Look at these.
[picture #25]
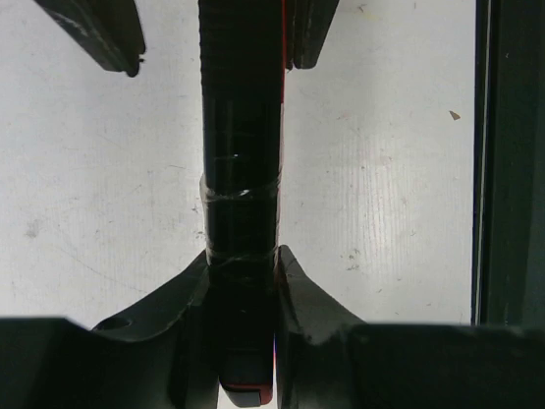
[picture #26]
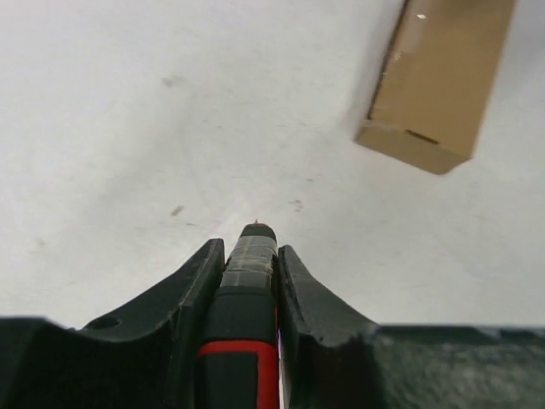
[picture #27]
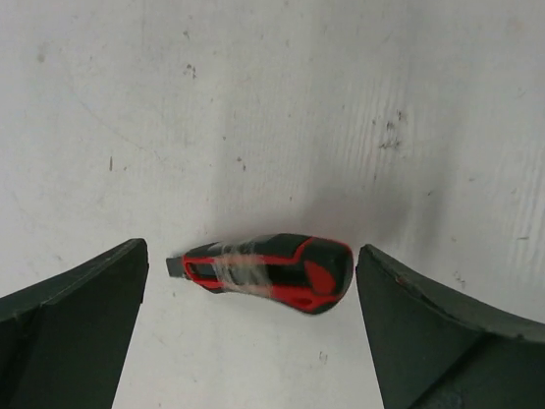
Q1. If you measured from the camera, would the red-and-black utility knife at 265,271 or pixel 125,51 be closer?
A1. the red-and-black utility knife at 265,271

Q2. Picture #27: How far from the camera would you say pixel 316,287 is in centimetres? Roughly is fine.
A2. around 17 cm

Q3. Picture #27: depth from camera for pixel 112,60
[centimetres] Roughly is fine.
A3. around 31 cm

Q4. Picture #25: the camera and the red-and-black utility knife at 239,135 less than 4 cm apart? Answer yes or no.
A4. no

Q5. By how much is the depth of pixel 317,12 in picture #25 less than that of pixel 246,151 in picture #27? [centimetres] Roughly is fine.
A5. 17 cm

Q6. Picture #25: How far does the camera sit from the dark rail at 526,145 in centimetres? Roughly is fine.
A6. around 37 cm

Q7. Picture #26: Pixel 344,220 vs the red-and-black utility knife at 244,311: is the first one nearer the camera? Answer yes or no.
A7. no

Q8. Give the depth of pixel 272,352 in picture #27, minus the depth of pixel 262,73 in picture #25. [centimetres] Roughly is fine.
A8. 19 cm

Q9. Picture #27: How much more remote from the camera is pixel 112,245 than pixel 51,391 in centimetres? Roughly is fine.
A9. around 25 cm

